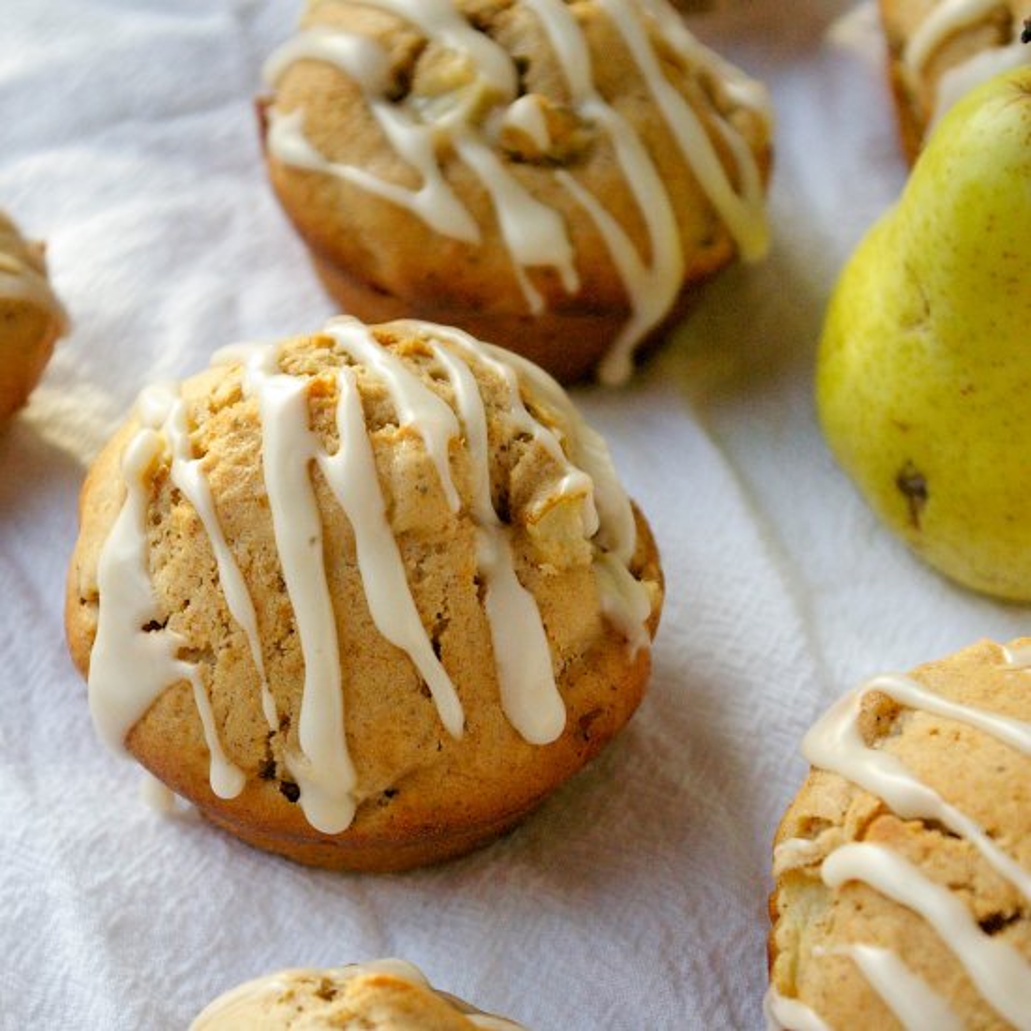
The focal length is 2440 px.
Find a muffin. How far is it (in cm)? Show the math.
Pixel: (360, 595)
Edges: (74, 583), (658, 600)
Span in the image = sqrt((658 - 74)^2 + (600 - 583)^2) = 584 px
Real span: about 7.5 cm
Depth = focal length * real span / span in the image = 2440 * 7.5 / 584 = 31.3 cm
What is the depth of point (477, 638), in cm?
31.1
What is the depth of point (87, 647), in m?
0.321
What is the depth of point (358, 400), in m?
0.312
